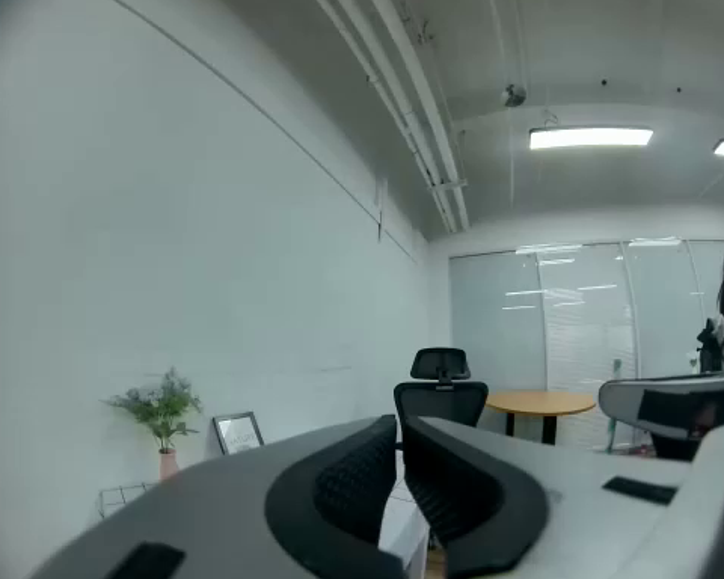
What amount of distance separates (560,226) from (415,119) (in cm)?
232.3

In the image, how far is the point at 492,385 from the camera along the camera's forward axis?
2.239 m

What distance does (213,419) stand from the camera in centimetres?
64.6

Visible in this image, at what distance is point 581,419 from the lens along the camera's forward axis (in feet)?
5.386

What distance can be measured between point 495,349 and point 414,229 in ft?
5.771

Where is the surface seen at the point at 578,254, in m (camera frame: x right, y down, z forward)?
(2.632, -0.491, 2.053)

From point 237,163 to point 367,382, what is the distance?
1397 millimetres

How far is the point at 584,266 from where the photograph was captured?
1986 millimetres

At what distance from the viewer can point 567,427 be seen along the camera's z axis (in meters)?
1.703

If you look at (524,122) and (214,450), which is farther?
(524,122)

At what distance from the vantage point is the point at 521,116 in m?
1.936

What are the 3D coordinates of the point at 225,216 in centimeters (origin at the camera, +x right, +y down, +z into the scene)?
(-50.7, -27.0, 78.7)

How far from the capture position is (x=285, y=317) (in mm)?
988

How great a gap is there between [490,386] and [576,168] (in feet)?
11.185

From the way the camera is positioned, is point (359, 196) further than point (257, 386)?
Yes

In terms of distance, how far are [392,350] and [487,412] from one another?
1530mm

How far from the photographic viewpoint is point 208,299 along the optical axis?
71.5cm

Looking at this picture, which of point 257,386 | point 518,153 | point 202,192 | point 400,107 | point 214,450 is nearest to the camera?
point 214,450

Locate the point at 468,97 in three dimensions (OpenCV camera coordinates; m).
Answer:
(1.088, -2.183, 1.952)

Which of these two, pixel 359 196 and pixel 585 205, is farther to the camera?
pixel 585 205

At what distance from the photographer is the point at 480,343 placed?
2.445 metres

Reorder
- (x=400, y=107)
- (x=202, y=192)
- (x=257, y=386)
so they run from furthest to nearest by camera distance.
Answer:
1. (x=400, y=107)
2. (x=257, y=386)
3. (x=202, y=192)

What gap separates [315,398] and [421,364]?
2.048 ft
